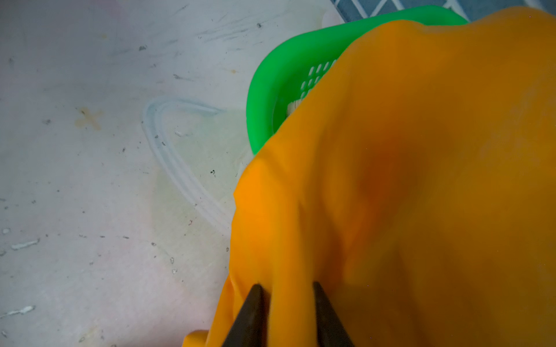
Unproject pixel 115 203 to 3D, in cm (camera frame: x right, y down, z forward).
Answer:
(-14.8, 2.1, 17.5)

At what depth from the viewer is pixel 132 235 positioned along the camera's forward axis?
0.174 meters

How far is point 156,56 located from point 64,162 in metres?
0.127

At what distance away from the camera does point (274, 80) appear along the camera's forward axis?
0.130 m

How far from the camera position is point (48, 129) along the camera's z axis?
0.171m

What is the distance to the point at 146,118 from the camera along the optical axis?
7.66 inches

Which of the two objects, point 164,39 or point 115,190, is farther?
point 164,39

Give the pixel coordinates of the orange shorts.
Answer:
[420,150]

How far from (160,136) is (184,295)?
143 mm

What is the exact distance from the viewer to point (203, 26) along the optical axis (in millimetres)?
230

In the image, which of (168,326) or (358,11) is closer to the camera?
(168,326)

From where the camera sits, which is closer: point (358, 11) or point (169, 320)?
point (169, 320)

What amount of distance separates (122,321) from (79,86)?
202 millimetres

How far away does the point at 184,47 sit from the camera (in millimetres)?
219

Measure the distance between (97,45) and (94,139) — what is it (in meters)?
0.093

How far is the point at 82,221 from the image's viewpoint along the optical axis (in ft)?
0.545

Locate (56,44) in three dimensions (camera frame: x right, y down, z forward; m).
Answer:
(-0.212, -0.119, 0.186)

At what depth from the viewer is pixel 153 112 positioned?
19.7cm
